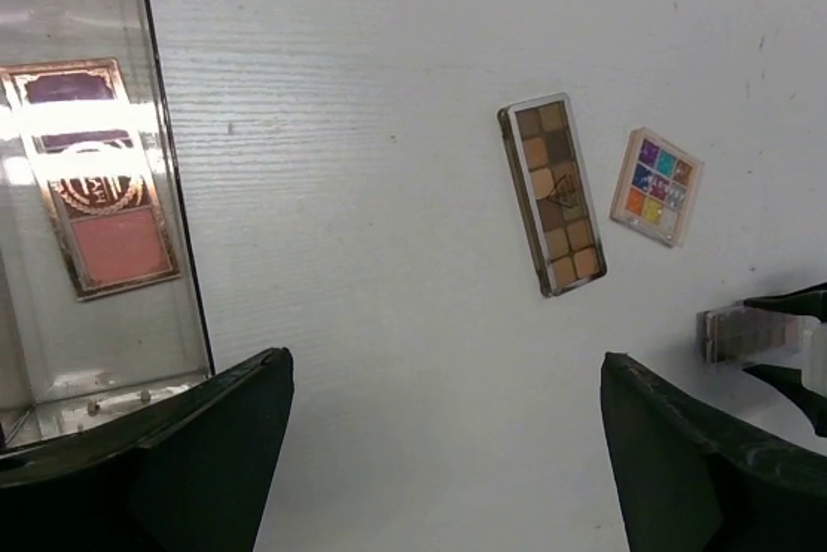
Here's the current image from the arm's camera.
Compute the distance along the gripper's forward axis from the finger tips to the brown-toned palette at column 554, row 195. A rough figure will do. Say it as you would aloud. Nine inches
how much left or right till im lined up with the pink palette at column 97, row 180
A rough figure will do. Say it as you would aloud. Left: seven inches
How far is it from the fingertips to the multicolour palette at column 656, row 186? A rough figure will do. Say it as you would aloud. Thirteen inches
